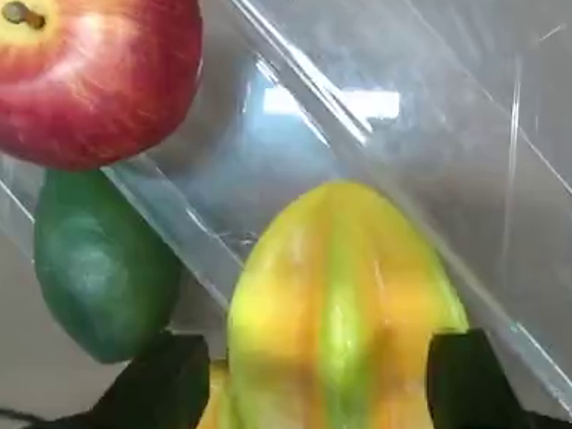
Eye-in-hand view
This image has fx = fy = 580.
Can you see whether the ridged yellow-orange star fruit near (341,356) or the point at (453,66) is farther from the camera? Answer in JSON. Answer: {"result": "point at (453,66)"}
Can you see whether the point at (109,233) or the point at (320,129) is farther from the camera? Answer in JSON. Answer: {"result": "point at (320,129)"}
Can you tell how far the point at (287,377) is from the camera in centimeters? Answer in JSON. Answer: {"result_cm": 17.2}
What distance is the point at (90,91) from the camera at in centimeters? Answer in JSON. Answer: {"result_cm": 15.8}
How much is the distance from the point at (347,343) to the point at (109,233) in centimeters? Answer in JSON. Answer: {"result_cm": 12.5}
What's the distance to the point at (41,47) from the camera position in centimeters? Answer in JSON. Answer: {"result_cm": 15.6}
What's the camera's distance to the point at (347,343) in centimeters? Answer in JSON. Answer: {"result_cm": 15.8}
